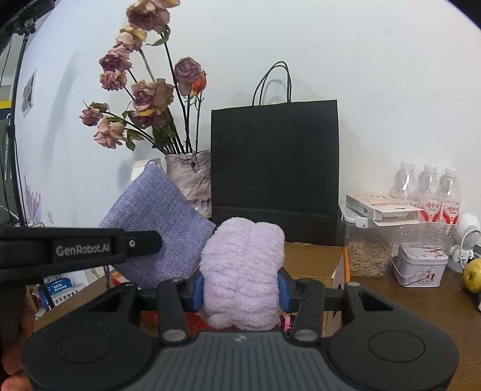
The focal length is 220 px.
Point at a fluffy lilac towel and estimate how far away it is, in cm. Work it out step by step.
Pixel: (243, 257)
Opposite edges: (200, 270), (276, 277)
Size in pixels = sqrt((276 - 200)^2 + (277 - 270)^2) = 76 px
True size: about 4.0 cm
Depth = focal length * true size / size in pixels = 220 * 4.0 / 76 = 11.6 cm
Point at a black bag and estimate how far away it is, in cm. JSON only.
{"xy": [276, 155], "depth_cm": 39.0}
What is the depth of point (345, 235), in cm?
38.3
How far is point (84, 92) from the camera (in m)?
0.684
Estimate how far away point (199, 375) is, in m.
0.040
